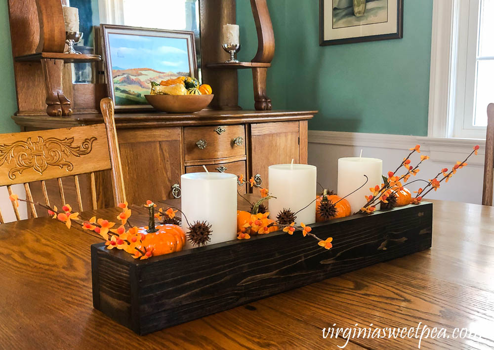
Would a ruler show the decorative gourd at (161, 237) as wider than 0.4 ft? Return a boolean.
False
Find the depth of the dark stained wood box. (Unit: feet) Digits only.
4
